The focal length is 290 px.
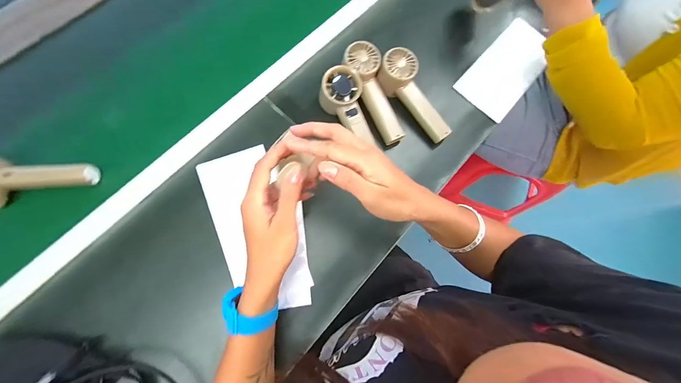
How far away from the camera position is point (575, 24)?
438 millimetres

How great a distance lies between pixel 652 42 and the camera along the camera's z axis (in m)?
0.493

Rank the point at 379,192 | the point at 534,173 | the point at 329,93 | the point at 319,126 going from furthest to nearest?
the point at 534,173, the point at 329,93, the point at 319,126, the point at 379,192

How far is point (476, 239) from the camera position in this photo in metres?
0.352

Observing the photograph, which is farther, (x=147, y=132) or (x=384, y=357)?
(x=147, y=132)

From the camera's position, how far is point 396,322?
0.301m

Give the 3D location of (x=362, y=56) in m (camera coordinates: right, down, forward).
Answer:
(0.034, -0.203, 0.443)

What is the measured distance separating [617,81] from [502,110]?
0.158 m

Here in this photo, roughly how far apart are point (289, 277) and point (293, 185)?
0.586ft

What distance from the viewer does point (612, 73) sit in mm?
456

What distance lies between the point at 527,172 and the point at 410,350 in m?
0.604

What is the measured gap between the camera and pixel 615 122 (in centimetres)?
47.3

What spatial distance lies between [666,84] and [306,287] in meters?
0.573

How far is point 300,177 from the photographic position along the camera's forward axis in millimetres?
292

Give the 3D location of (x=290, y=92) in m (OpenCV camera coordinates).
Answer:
(-0.080, -0.160, 0.475)

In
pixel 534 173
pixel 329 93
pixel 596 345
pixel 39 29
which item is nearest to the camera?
pixel 596 345

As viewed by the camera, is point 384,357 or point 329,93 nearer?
point 384,357

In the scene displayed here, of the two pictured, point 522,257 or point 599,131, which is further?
point 599,131

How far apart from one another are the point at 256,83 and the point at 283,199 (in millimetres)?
275

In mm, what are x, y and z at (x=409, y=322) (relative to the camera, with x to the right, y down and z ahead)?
(67, 128, 288)

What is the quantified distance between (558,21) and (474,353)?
50.1 centimetres

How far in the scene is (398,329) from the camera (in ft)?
0.968

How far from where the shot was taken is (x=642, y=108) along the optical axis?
433 mm
